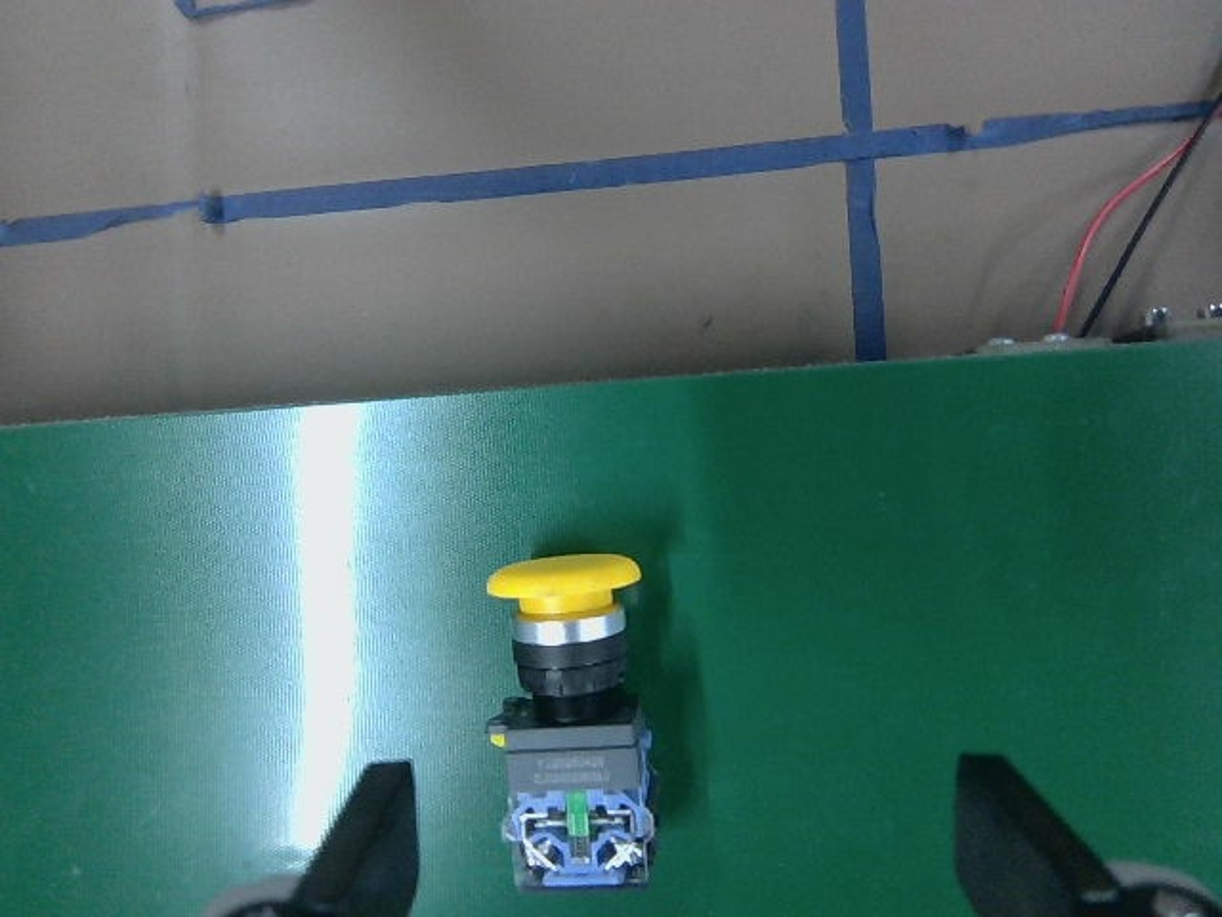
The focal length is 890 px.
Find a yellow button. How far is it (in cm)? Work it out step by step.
Location: (554, 587)
Opposite edges: (487, 585), (627, 585)
Span in the image = 627 - 487 = 140 px
Real span ≈ 3.6 cm
Depth = focal length * real span / span in the image = 890 * 3.6 / 140 = 22.9 cm
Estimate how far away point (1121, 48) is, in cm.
29.8
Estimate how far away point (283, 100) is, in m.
0.330
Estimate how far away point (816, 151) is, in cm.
30.8
